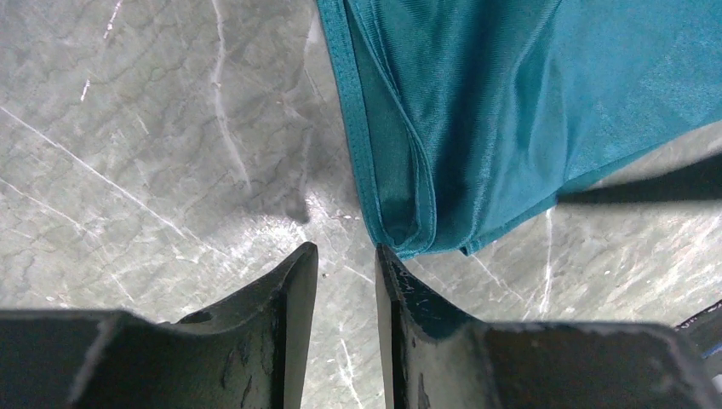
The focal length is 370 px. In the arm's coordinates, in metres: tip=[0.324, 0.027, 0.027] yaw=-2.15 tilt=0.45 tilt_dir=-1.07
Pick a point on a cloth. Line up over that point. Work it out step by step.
Cloth: pixel (510, 95)
Going straight down, the gripper lands at: (337, 224)
Error right in the image ≈ 0.072 m
Error up in the image ≈ 0.056 m
Image right, in the arm's axes = (cos(yaw), sin(yaw)) = (cos(-2.15), sin(-2.15)) = (-0.547, -0.837)
Image up, in the arm's axes = (-sin(yaw), cos(yaw)) = (0.837, -0.547)
Move = error right × image right + error up × image up = 0.072 × (-0.547, -0.837) + 0.056 × (0.837, -0.547) = (0.007, -0.091) m
Goal = tip + move = (0.324, 0.027) + (0.007, -0.091) = (0.331, -0.064) m
Distance to move = √(0.007² + (-0.091)²) = 0.091 m
Lined up before the move (within 0.02 m)? 0.091 ≥ 0.02, so no
